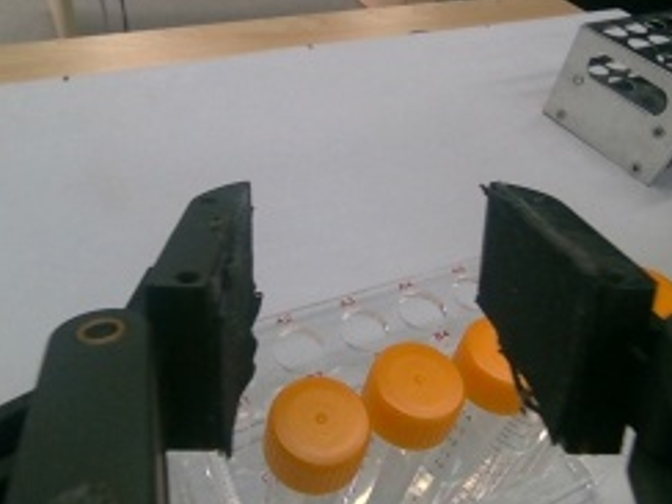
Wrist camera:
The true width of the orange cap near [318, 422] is 20 mm.
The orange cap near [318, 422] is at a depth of 118 mm.
